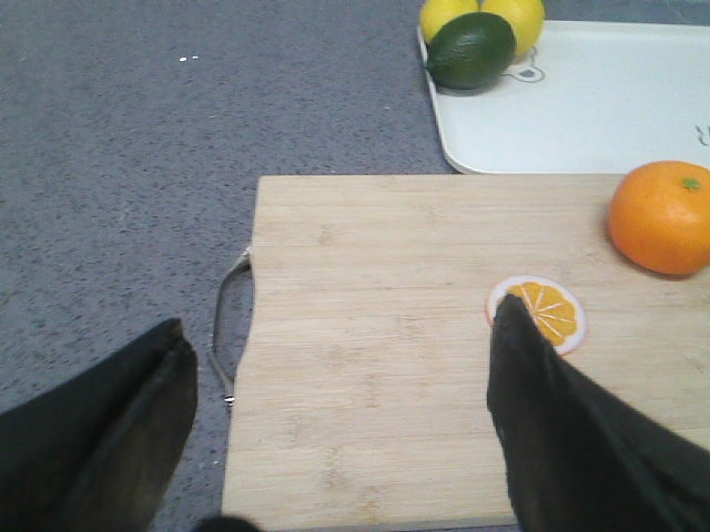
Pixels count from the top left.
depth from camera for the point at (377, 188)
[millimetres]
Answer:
394 mm.
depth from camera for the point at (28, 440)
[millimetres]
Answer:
67 mm.
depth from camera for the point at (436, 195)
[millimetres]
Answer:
393 mm.
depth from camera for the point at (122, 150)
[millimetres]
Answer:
432 mm.
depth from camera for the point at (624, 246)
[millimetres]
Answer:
353 mm.
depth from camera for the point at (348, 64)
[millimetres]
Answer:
543 mm.
